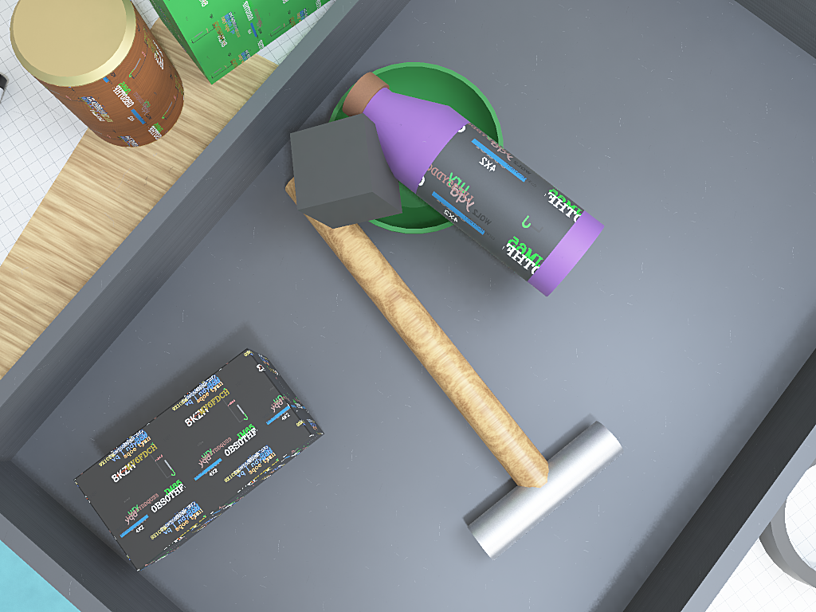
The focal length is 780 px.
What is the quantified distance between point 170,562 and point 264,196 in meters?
0.256

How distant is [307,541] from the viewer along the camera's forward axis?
0.514 metres

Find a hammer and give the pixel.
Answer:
(475, 401)

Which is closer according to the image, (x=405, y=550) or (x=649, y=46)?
(x=405, y=550)

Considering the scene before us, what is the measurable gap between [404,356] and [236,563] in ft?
0.578

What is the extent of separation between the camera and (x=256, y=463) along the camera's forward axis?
1.488ft

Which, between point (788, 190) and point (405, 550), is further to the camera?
point (788, 190)

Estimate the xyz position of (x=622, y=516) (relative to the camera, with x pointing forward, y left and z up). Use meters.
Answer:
(0.517, -0.143, -0.141)

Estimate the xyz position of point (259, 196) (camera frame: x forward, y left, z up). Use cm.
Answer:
(54.8, 10.5, 7.7)

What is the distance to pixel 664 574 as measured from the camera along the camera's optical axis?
1.615 ft

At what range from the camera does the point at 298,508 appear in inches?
20.34

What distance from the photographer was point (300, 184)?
1.505ft

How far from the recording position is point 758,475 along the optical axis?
475 millimetres

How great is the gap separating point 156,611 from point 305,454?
131 millimetres

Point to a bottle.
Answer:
[476, 184]

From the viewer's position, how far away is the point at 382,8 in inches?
21.05

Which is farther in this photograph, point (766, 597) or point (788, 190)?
point (788, 190)

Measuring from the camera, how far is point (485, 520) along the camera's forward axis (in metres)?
0.495

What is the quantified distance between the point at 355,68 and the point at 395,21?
0.047 m
